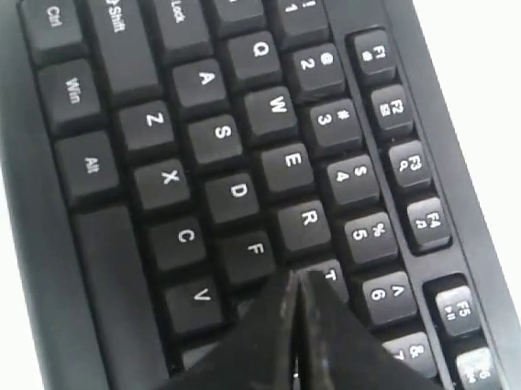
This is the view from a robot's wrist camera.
Sideways distance, fingertips to the keyboard at column 200, row 146?
Answer:
0.029 m left, roughly.
From what the wrist cam shows, up or down to be dead-on the keyboard at column 200, row 146?
Answer:
The answer is up.
Along the direction of approach, how far does the keyboard at column 200, row 146 lie ahead of the tips?
Answer:
Close to 0.035 m.
